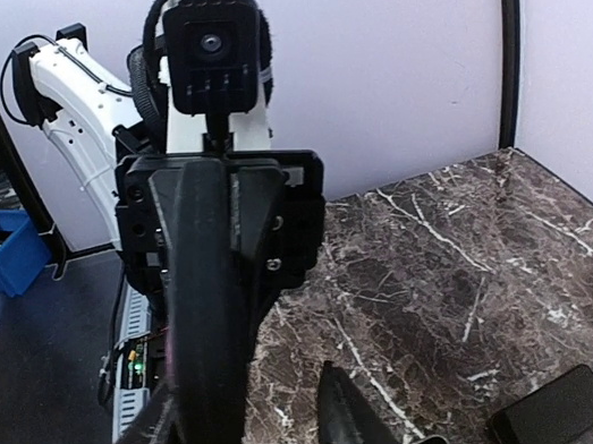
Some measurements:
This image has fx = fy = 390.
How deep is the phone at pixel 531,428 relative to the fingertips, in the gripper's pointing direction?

Approx. 8.4 centimeters.

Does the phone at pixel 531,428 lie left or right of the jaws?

Right, judging by the image.

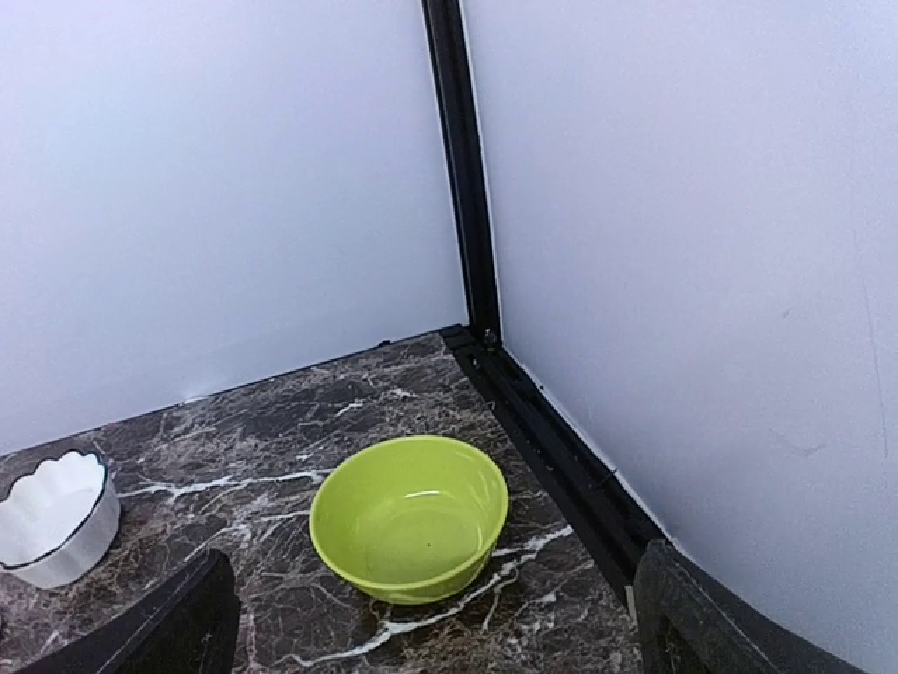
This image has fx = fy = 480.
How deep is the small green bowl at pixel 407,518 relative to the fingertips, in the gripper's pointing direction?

Approx. 15.4 centimeters.

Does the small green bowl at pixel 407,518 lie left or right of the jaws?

Left, judging by the image.

